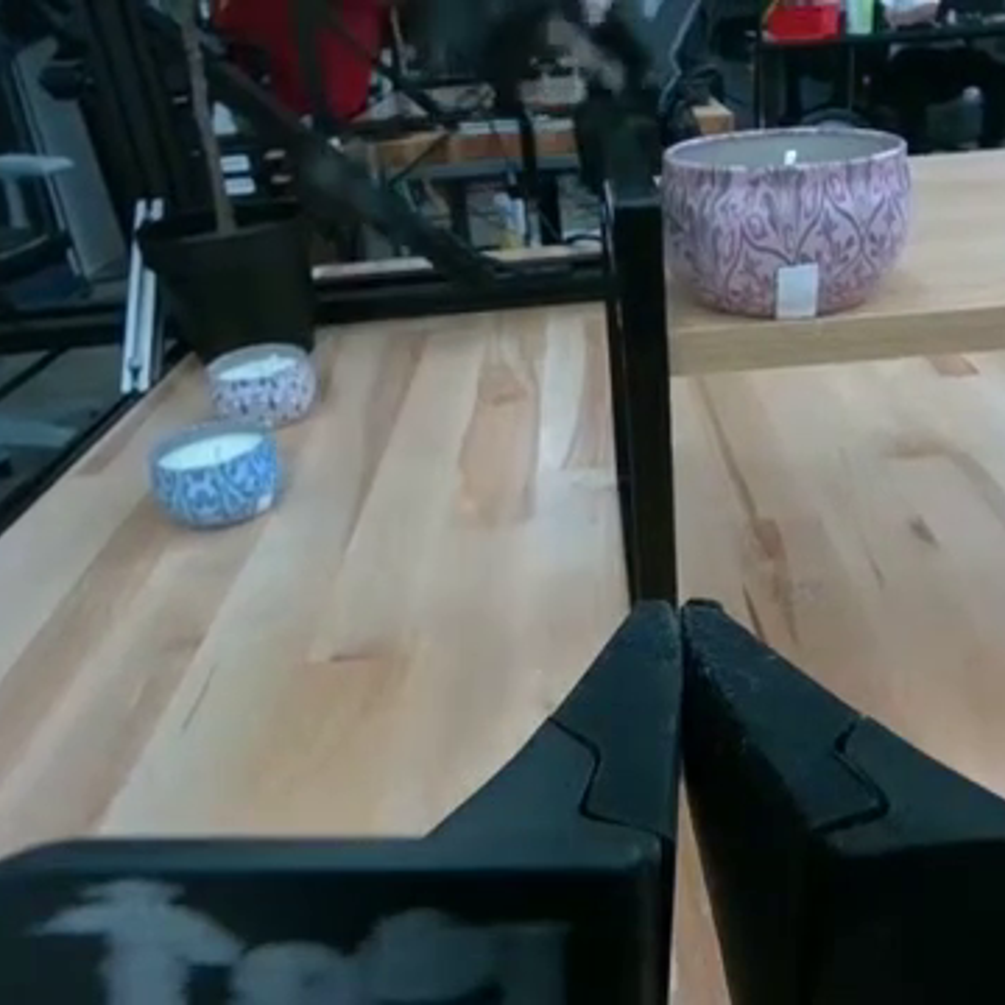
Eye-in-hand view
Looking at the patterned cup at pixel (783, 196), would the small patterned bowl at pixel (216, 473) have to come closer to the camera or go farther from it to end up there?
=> closer
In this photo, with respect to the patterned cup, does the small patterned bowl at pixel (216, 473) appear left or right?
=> left
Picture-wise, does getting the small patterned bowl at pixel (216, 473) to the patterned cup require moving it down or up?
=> up
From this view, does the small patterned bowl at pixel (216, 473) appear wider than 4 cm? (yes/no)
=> yes
